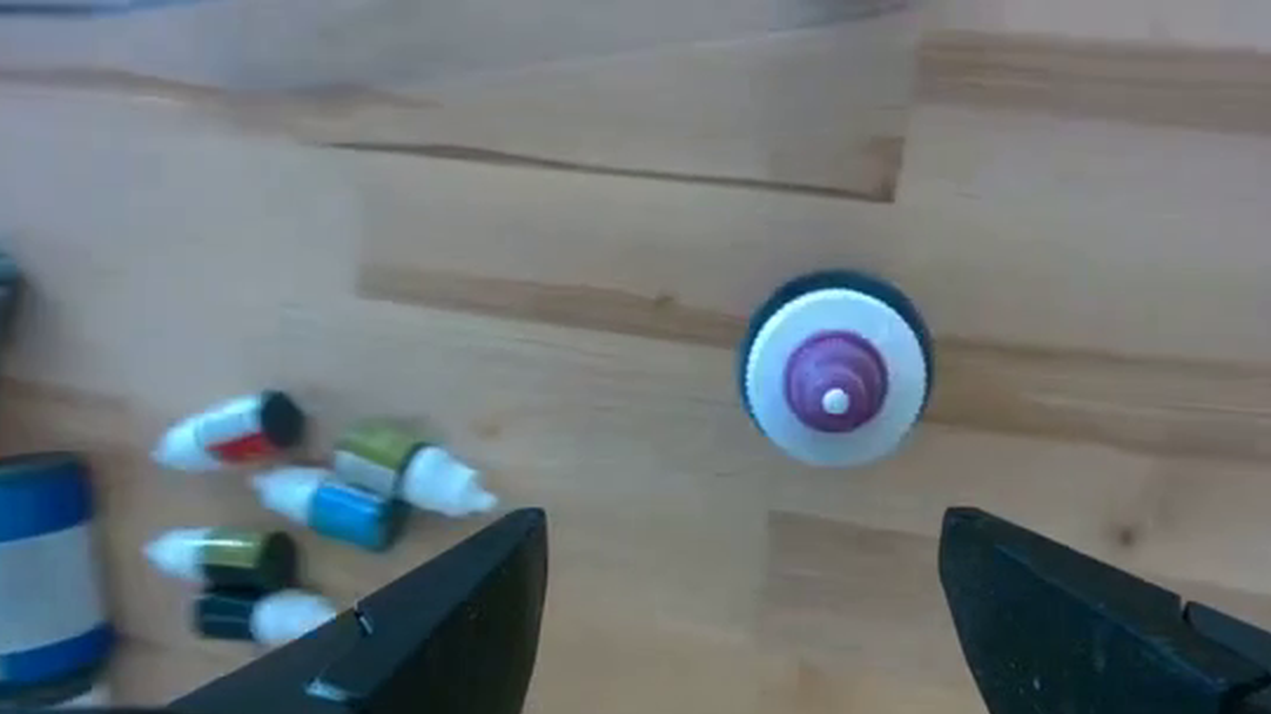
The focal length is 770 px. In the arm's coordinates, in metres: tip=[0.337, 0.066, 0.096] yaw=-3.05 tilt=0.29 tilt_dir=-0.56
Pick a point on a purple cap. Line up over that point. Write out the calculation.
Purple cap: at (837, 365)
Where the gripper would land: (819, 419)
Error right in the image ≈ 0.008 m
Error up in the image ≈ 0.026 m
Image right, in the arm's axes = (cos(yaw), sin(yaw)) = (cos(-3.05), sin(-3.05)) = (-0.996, -0.091)
Image up, in the arm's axes = (-sin(yaw), cos(yaw)) = (0.091, -0.996)
Move = error right × image right + error up × image up = 0.008 × (-0.996, -0.091) + 0.026 × (0.091, -0.996) = (-0.006, -0.027) m
Target = tip + move = (0.337, 0.066) + (-0.006, -0.027) = (0.331, 0.039) m
Length of the move = √((-0.006)² + (-0.027)²) = 0.028 m
Lined up already (within 0.02 m)? 0.028 ≥ 0.02, so no
